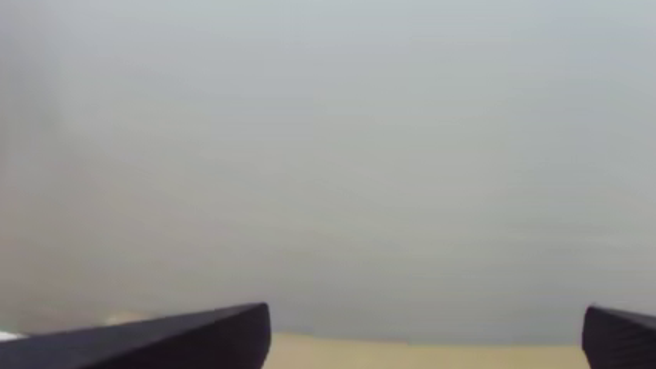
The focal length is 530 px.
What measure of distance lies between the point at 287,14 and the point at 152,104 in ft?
0.69

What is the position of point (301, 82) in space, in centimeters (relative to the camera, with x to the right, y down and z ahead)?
(-3.4, -12.4, 64.8)

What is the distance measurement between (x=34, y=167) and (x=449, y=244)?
1.939 feet

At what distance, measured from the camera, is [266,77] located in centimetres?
65.0

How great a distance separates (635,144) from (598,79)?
0.339 feet

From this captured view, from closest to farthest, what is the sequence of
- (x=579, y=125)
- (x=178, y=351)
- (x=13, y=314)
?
(x=178, y=351), (x=579, y=125), (x=13, y=314)

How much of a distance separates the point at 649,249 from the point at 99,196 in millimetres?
761

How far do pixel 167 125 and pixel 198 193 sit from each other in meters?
0.10

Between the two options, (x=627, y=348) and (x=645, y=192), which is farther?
(x=645, y=192)

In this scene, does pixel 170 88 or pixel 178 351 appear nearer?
pixel 178 351

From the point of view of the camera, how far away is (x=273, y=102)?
0.65 m

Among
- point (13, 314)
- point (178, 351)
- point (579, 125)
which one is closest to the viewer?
point (178, 351)

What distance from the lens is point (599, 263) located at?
2.117 feet

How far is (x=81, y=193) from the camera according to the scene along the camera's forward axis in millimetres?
686

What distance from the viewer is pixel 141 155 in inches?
26.49

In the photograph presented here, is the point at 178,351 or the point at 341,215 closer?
the point at 178,351

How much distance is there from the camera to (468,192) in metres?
0.65

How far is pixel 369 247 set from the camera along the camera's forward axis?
0.66 m

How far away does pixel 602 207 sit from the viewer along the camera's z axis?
63.7 cm

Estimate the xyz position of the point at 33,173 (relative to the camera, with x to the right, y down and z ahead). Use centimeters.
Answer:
(-43.2, -1.5, 69.1)

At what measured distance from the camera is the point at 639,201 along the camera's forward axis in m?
0.63

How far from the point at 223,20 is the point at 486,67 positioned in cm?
33.8

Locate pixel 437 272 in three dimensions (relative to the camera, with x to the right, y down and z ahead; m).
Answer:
(0.138, 0.112, 0.661)
